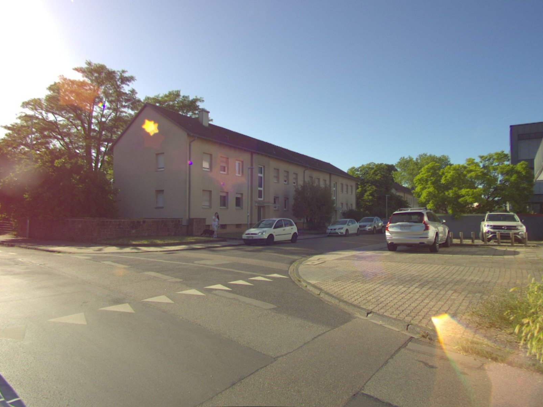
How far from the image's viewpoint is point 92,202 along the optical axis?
23.1 m

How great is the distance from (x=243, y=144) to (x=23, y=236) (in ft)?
62.2

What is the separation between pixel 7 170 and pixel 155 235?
12988 mm

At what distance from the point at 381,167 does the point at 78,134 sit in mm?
48696

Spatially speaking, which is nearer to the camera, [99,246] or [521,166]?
[99,246]

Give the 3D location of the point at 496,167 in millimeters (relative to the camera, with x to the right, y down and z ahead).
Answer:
(16946, -2640, 26478)

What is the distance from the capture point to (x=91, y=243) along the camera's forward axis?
1778cm

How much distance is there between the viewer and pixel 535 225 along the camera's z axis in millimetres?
24406

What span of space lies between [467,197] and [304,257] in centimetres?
1764

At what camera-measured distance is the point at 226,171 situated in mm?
28011

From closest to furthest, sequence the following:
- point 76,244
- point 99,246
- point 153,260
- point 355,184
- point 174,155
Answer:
point 153,260
point 99,246
point 76,244
point 174,155
point 355,184

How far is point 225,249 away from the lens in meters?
16.3

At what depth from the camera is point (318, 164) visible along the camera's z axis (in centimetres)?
4886

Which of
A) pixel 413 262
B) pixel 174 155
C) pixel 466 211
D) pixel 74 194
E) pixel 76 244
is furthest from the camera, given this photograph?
pixel 466 211

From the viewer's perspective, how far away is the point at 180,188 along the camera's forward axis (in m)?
24.1

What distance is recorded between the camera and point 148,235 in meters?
20.3

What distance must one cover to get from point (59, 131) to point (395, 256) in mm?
30579

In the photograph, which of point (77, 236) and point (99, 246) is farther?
point (77, 236)

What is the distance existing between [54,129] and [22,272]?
26379 mm

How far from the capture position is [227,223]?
27.7 metres

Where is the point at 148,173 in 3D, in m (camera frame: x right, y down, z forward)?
(-9.70, -2.29, 26.20)

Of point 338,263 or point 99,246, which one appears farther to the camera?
point 99,246

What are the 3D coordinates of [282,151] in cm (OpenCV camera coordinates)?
(127, -625, 4180)
